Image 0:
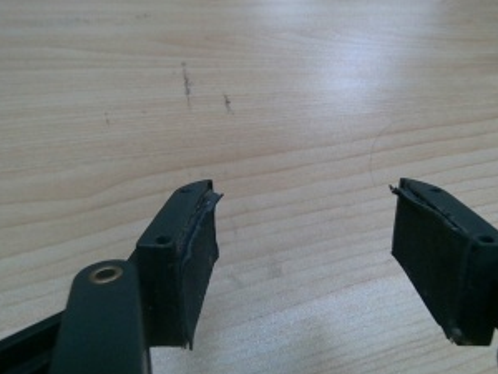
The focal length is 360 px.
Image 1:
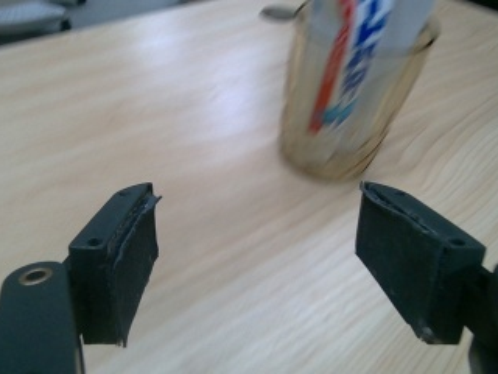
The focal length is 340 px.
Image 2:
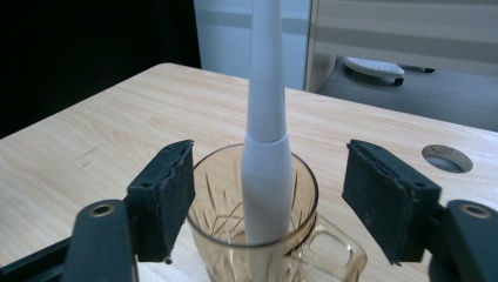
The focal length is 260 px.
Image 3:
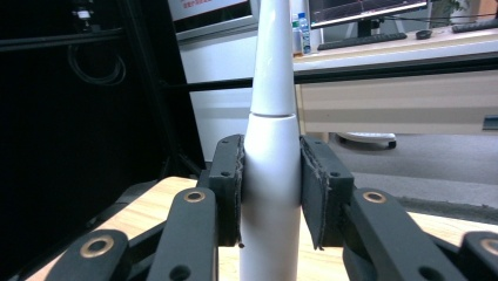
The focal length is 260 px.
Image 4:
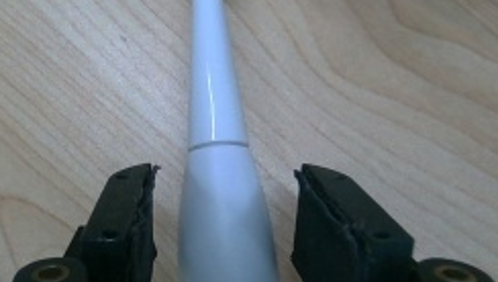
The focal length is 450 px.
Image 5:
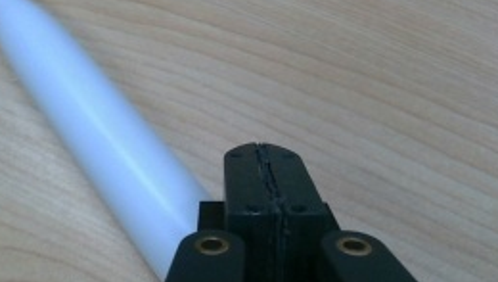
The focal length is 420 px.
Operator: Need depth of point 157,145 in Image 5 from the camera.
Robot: about 0.134 m
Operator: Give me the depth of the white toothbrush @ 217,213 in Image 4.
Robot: about 0.088 m
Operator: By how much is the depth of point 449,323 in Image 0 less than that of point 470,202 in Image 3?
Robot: 1.056 m
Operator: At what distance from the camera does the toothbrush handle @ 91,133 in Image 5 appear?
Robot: about 0.131 m
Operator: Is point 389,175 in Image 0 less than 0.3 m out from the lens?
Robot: yes
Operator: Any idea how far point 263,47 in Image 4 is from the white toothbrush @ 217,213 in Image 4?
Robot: about 0.063 m
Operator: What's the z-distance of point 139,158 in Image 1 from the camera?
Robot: about 0.249 m
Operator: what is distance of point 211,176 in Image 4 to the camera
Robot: about 0.091 m
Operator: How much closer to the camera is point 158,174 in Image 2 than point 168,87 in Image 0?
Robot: 0.133 m
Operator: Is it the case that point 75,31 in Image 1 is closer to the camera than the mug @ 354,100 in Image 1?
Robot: no
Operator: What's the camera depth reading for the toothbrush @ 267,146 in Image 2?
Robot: about 0.100 m
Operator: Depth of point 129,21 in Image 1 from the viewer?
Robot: about 0.402 m
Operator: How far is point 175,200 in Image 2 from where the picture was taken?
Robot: about 0.079 m
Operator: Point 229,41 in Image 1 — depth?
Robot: about 0.381 m
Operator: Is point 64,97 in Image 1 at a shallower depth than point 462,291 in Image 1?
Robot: no
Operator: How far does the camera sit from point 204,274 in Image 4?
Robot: about 0.085 m
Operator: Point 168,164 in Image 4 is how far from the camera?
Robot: about 0.123 m
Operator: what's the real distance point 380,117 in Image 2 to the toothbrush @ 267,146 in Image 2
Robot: about 0.330 m
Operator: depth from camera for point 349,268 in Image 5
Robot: about 0.066 m
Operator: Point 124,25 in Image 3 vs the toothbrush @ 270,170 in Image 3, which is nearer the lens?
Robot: the toothbrush @ 270,170 in Image 3
